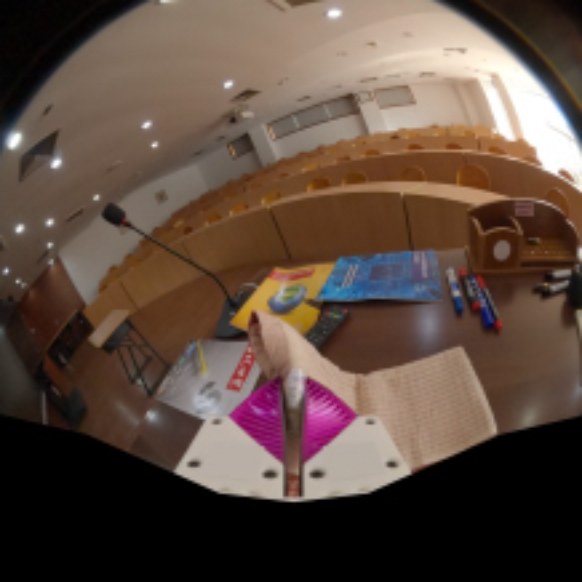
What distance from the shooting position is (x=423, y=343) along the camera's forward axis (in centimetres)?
34.3

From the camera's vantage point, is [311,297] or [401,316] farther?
[311,297]

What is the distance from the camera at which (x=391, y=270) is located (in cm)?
52.9

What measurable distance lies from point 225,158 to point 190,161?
124.0 centimetres

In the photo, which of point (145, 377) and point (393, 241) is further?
point (145, 377)

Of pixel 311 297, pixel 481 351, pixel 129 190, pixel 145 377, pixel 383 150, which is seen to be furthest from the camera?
pixel 129 190

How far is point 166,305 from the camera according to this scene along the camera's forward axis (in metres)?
3.577

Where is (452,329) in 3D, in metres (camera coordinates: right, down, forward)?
(0.281, 0.068, 0.331)

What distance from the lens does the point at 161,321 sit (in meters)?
3.116

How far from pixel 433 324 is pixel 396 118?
7049 millimetres

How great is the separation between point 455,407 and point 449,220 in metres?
1.442

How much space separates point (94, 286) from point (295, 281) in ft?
21.043

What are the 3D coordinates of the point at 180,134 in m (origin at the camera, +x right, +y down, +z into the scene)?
(-1.940, -2.712, 3.022)

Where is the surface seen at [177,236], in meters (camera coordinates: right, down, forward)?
(-2.449, -1.177, 4.528)

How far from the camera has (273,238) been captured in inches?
118.10

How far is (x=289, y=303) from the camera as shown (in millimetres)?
584

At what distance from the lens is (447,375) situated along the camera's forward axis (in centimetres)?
26.3

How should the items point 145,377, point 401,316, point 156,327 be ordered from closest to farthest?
point 401,316 → point 145,377 → point 156,327

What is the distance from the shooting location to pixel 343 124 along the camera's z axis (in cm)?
535.6

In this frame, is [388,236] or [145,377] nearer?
[388,236]

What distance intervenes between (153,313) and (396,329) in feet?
13.452

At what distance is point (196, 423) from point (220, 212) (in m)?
4.601

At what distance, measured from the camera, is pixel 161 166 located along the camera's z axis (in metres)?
4.565
